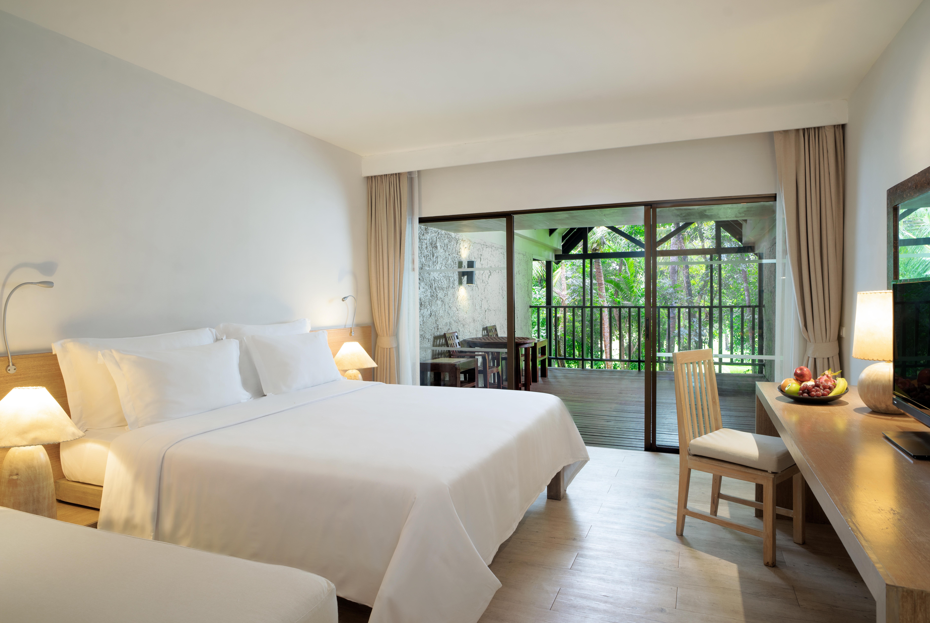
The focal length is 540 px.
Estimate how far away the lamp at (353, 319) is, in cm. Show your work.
Endpoints: (345, 296), (354, 335)
Physical size ≈ 34.4 cm
Apparent size = sqrt((354 - 345)^2 + (335 - 296)^2) = 40 px
Depth = focal length * physical size / apparent size = 540 * 34.4 / 40 = 464.4 cm
